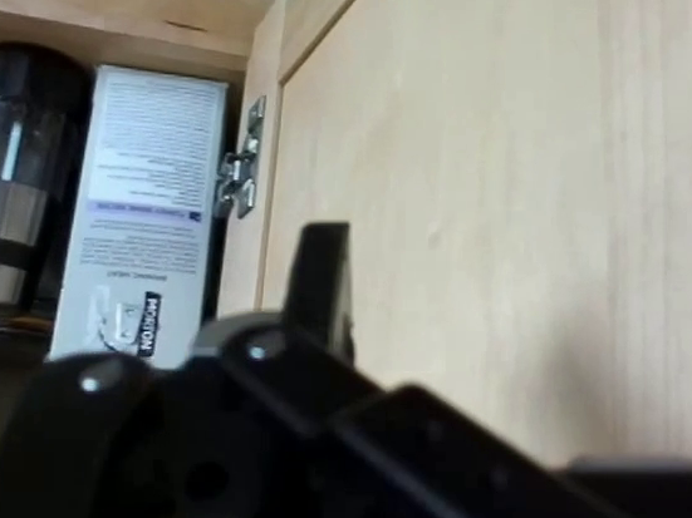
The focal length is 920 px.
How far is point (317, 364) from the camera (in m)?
0.11
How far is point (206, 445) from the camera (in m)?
0.11
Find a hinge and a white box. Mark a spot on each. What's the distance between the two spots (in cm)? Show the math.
Hinge: pixel (239, 166), depth: about 46.6 cm
White box: pixel (150, 172), depth: about 50.9 cm
Offset in the image plane: about 5.8 cm
Depth offset = 50.9 - 46.6 = 4.3 cm
Total distance = sqrt(offset in the image plane^2 + depth offset^2) = sqrt(5.8^2 + 4.3^2) = 7.2 cm
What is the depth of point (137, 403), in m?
0.10
